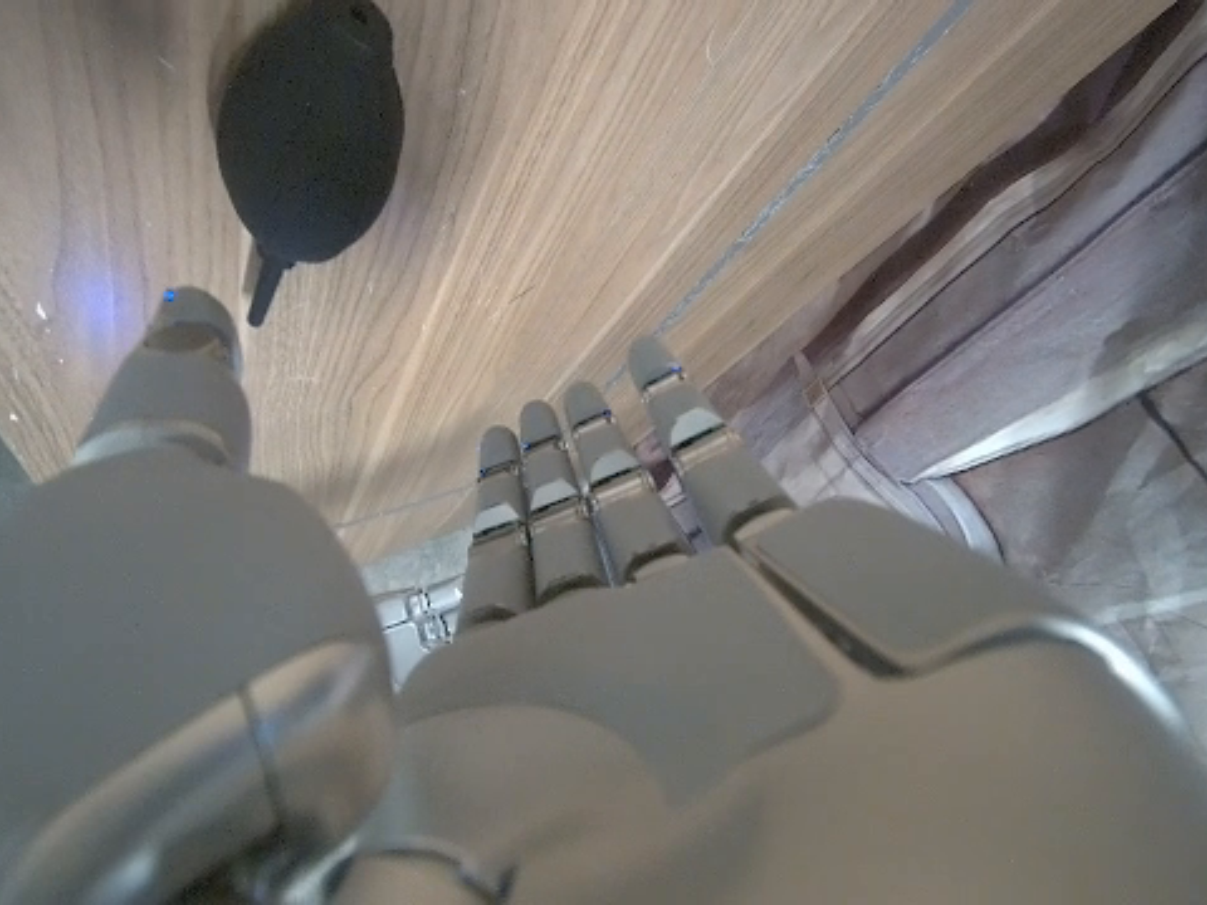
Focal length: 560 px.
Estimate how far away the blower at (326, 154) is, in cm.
16.8
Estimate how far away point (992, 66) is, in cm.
37.4
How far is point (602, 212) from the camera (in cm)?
32.6
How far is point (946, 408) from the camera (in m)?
0.544
